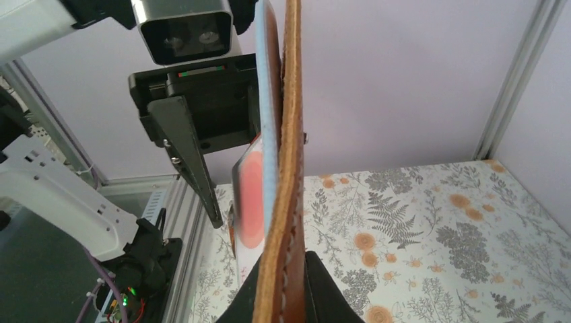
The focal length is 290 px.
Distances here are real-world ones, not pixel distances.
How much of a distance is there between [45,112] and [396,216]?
0.79m

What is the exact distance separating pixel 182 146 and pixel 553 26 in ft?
2.31

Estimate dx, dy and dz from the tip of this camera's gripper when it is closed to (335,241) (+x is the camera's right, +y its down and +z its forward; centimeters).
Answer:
(9.6, 12.1, 48.1)

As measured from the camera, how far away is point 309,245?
576mm

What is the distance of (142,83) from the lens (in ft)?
0.59

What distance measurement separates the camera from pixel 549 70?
1.797 ft

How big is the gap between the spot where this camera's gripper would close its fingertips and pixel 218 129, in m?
0.14

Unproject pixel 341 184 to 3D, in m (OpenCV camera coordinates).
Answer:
(0.132, 0.048, 0.696)

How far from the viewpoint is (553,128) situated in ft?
1.81

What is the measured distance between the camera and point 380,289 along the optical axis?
49.7cm

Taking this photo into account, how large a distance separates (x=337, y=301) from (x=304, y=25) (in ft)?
1.83

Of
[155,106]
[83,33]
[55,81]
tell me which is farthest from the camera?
[55,81]

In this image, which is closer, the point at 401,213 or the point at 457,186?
the point at 401,213

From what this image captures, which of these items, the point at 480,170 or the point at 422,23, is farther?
the point at 480,170

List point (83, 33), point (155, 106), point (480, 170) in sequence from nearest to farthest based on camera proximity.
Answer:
point (155, 106) < point (83, 33) < point (480, 170)

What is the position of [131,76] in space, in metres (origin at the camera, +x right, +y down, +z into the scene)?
(-0.096, -0.054, 0.178)

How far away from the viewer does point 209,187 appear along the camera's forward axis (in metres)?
0.16

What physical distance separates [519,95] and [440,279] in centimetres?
44.0

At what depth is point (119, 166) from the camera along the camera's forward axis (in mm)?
755

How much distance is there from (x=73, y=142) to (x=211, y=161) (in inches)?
12.81

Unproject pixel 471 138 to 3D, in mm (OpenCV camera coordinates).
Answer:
(463, -63, 720)

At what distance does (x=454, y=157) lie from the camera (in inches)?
29.82

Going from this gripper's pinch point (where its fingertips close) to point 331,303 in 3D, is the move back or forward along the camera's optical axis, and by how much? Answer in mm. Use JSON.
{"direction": "back", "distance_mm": 35}

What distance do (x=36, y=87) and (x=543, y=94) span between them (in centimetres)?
103.7

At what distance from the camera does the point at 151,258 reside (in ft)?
1.52

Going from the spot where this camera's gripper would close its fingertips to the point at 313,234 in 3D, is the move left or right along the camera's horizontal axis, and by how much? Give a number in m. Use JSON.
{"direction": "right", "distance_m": 0.053}
